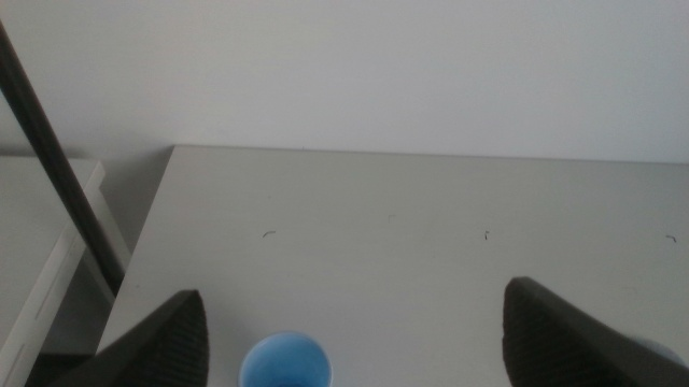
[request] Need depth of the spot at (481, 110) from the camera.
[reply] About 61.8 cm.
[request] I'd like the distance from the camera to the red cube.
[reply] Not in this picture.
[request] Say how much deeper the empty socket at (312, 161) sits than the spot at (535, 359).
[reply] Not in frame.
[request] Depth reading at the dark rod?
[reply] About 42.2 cm.
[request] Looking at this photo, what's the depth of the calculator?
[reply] Calculator not visible.
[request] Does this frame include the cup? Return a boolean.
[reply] True
